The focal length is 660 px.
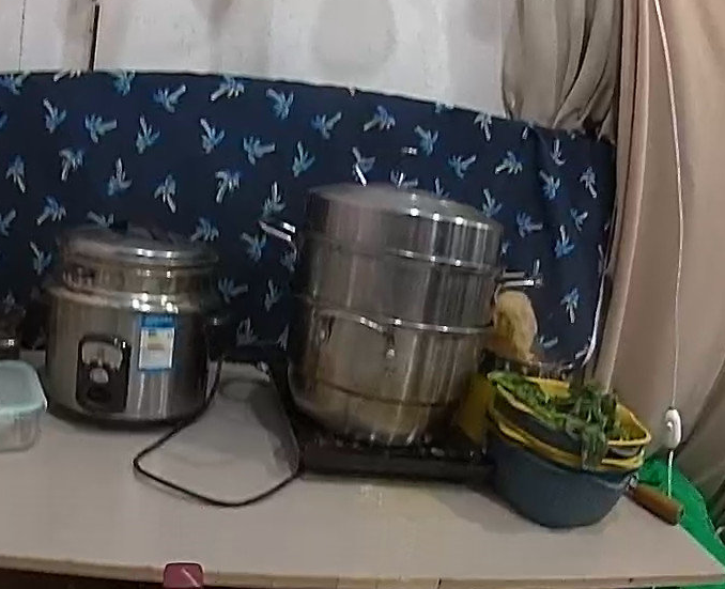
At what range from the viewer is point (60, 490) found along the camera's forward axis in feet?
2.150

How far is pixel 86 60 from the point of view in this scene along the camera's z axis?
108.8 cm

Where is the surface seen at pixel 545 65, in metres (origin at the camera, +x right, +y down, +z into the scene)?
(0.386, -0.465, 1.242)

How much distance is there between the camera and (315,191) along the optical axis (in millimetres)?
877

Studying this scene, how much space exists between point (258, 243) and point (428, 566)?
0.650m

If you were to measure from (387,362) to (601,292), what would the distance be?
1.898 ft

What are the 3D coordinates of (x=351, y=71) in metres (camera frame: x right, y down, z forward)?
(-0.002, -0.433, 1.230)

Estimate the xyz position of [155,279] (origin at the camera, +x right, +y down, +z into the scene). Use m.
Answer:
(-0.269, -0.024, 0.836)

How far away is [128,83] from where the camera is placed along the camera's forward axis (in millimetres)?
1015

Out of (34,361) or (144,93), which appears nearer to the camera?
(34,361)

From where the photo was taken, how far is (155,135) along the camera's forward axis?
3.423 feet

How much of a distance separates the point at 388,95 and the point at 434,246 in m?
0.438

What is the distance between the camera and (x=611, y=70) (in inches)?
47.06

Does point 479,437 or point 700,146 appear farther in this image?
point 700,146

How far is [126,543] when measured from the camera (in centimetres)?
58.8

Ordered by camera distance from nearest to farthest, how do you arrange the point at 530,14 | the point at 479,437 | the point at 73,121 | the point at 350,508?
the point at 350,508 → the point at 479,437 → the point at 73,121 → the point at 530,14

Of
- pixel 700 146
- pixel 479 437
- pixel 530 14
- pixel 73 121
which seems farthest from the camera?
pixel 530 14

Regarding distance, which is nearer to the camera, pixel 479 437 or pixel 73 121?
pixel 479 437

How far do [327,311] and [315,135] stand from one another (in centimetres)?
40.4

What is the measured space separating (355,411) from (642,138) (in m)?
0.754

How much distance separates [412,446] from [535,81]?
80.6cm

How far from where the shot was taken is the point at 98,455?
75.9cm

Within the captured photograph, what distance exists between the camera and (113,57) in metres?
1.102
